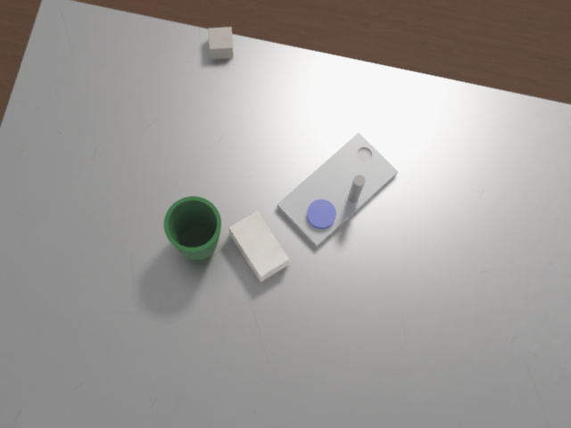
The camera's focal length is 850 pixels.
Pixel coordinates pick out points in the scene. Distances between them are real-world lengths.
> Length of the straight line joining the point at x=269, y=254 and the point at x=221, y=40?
27 centimetres
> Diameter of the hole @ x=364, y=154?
2 centimetres
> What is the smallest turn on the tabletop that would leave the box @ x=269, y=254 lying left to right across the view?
57 degrees
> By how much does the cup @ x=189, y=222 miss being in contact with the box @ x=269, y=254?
1 centimetre
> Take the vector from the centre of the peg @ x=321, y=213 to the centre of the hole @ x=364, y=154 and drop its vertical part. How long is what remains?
9 centimetres
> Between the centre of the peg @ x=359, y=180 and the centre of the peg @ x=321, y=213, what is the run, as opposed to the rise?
4 centimetres
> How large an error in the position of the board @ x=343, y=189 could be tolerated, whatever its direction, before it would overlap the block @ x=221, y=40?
17 centimetres
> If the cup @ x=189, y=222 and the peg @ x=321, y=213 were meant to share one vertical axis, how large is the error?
14 centimetres
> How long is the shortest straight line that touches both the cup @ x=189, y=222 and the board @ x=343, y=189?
7 centimetres
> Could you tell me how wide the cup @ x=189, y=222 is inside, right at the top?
5 centimetres
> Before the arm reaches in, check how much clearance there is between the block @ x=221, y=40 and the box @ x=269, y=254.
20 centimetres
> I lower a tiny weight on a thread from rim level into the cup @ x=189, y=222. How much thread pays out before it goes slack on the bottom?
8 centimetres
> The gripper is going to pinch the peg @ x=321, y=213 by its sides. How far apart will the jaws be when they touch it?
3 centimetres
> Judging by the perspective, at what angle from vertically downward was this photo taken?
16 degrees
